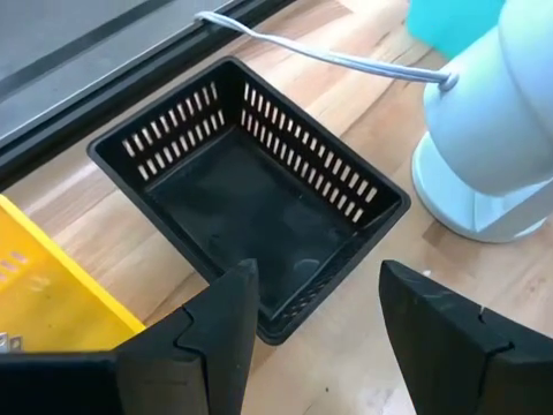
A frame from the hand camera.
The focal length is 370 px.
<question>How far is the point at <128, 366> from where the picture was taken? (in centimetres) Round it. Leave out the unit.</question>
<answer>4</answer>
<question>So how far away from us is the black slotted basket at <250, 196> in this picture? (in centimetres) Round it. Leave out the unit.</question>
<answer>27</answer>
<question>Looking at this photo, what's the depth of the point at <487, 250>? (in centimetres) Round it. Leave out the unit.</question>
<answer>26</answer>
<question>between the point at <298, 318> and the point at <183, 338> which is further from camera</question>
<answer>point at <298, 318></answer>
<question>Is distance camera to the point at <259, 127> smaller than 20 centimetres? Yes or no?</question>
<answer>No.</answer>
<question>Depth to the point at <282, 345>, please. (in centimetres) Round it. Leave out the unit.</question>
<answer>22</answer>
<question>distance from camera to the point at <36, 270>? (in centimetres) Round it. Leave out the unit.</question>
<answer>23</answer>
